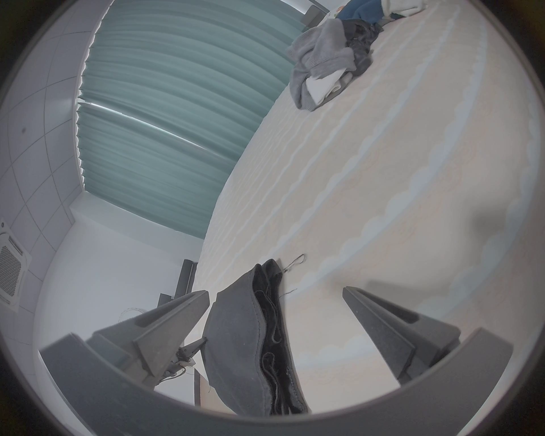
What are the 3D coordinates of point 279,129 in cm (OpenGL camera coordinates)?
(2.5, 32.0, -48.0)

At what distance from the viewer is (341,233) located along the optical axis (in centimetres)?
13.6

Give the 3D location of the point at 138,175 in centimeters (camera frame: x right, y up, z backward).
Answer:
(-182.8, 58.6, -153.6)

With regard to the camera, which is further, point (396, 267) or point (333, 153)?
point (333, 153)

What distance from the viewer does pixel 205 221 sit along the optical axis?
7.412 ft

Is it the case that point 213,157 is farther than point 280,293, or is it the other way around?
point 213,157

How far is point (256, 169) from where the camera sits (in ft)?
1.718

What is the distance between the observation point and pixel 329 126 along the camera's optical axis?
0.214 m

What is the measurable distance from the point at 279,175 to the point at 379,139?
0.718 feet

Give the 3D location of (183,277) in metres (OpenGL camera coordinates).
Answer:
(-1.397, -0.930, -2.019)

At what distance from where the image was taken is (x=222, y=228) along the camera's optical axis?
0.657 meters

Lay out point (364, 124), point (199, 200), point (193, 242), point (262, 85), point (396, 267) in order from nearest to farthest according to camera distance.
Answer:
point (396, 267), point (364, 124), point (262, 85), point (199, 200), point (193, 242)

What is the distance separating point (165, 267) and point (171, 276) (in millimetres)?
199

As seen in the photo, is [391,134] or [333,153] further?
[333,153]

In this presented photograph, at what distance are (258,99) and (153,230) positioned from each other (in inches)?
97.11

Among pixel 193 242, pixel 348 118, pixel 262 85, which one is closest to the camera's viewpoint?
pixel 348 118

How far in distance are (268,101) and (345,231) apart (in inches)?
61.39

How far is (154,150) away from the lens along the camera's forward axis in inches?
53.49

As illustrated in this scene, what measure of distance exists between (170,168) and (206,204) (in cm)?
70.5

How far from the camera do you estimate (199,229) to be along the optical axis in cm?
237.9

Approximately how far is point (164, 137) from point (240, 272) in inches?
71.09

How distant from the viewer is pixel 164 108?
3.516ft

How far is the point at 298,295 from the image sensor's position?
153 millimetres
